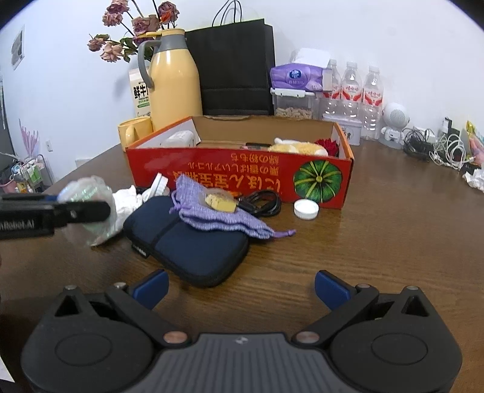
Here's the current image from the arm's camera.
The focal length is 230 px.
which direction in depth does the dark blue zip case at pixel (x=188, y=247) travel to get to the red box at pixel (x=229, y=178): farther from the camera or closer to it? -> Farther.
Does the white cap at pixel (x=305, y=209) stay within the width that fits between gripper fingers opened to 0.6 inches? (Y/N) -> N.
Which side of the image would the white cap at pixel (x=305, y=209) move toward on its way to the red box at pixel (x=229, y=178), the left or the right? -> Left.
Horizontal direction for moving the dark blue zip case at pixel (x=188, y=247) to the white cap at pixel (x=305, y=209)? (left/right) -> Right.
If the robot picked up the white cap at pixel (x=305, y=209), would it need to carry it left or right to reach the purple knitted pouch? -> Left.
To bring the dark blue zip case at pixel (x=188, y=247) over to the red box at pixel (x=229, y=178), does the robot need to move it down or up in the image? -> Up.
